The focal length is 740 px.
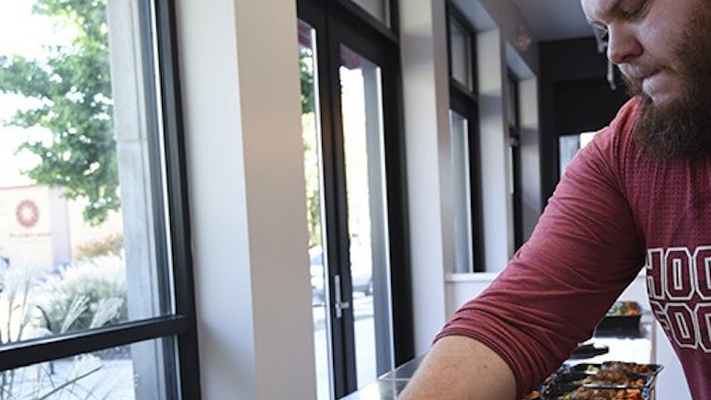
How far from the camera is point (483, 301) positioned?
0.97 m

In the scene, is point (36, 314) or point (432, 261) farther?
point (432, 261)

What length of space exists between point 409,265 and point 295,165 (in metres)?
1.82

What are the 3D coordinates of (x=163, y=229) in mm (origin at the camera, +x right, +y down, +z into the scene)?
(-519, 82, 2194)

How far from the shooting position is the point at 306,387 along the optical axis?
235 cm

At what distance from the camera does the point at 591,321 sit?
3.23 feet

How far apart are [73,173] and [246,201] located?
0.42 m

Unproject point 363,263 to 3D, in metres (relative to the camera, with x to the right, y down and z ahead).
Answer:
(0.05, 0.30, 3.54)

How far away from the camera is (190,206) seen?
2.19m

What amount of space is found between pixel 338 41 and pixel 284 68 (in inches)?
40.0

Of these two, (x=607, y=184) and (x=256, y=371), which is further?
(x=256, y=371)

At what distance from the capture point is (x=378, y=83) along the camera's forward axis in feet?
12.5

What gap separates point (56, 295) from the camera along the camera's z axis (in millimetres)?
1915

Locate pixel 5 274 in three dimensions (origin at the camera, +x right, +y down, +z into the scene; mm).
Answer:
(-746, 162, 1783)

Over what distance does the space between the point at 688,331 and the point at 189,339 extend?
158 centimetres

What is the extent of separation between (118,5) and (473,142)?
13.3 ft

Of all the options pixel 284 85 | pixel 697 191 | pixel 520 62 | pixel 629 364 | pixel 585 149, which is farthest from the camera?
pixel 520 62

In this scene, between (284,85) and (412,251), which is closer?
(284,85)

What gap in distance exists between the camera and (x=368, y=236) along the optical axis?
3647 mm

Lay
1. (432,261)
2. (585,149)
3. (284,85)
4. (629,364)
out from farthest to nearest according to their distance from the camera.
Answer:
(432,261)
(284,85)
(629,364)
(585,149)

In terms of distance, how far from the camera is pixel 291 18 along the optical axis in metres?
2.32

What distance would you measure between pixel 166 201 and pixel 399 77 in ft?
6.63

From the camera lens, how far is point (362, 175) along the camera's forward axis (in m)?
3.63
